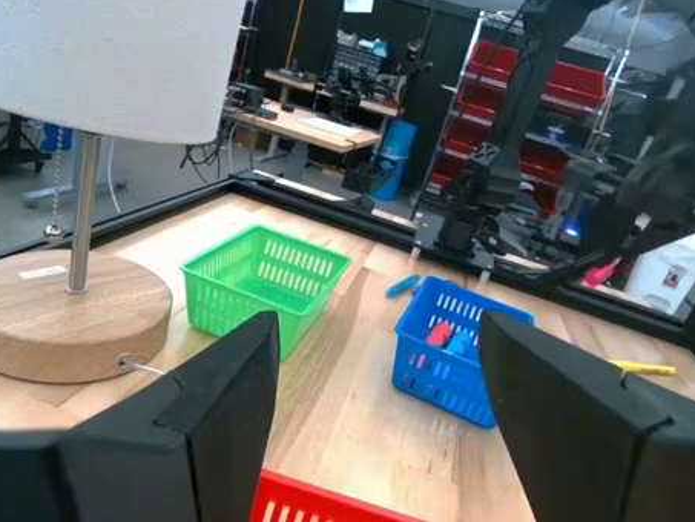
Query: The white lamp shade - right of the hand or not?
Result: No
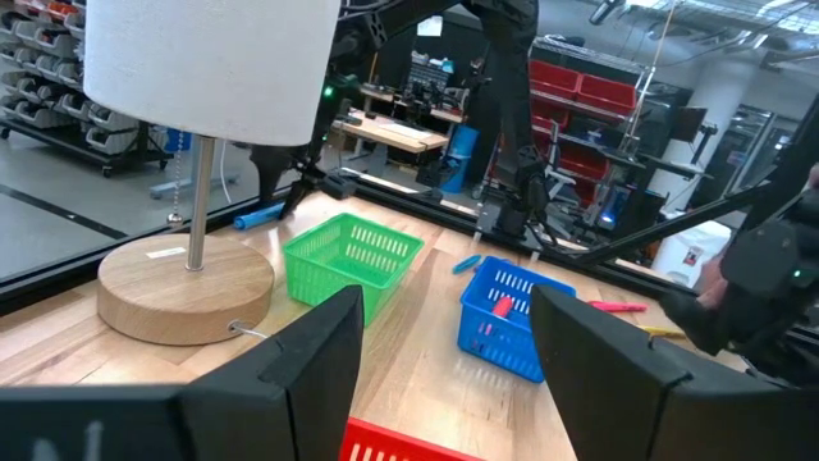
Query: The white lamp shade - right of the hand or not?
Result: No
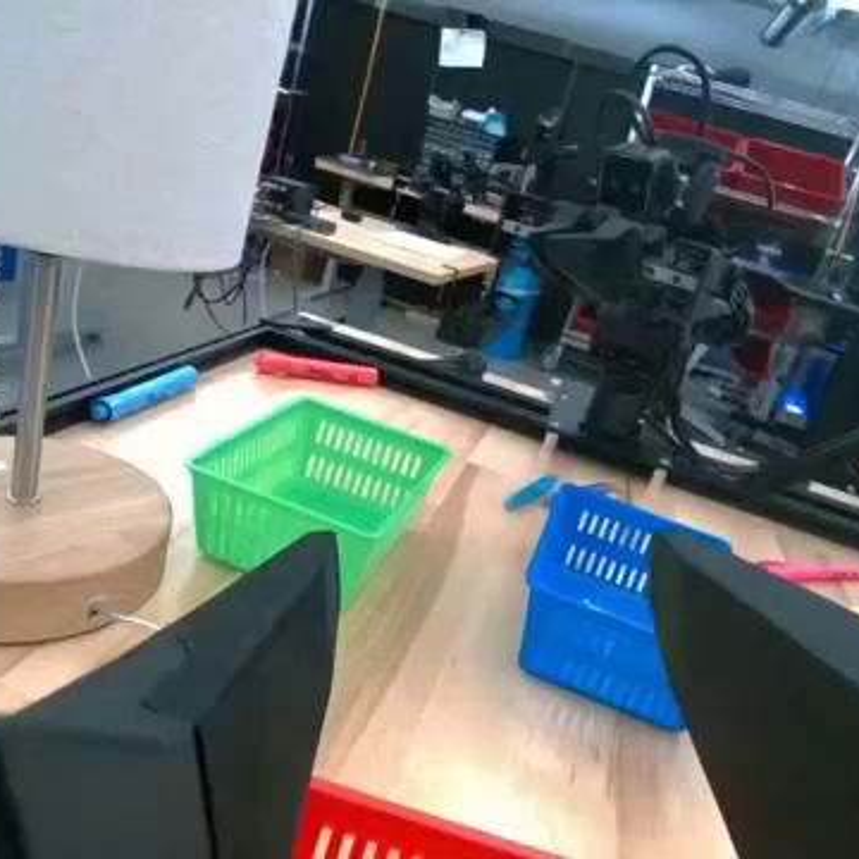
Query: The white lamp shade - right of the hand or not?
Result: No
